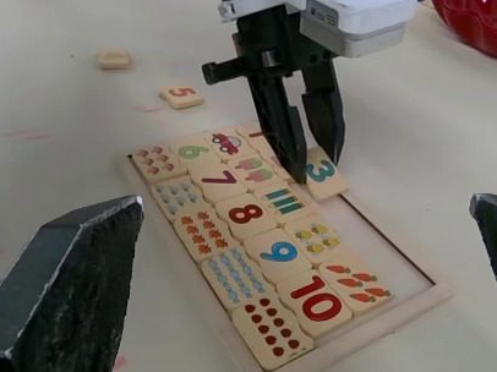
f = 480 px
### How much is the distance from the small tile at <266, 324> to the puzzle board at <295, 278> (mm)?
Just about 34 millimeters.

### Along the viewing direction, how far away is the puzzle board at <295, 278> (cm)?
Its depth is about 25.8 centimeters.

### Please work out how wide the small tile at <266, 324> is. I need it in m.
0.028 meters or so.

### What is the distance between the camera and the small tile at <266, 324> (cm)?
Close to 23.4 centimeters.

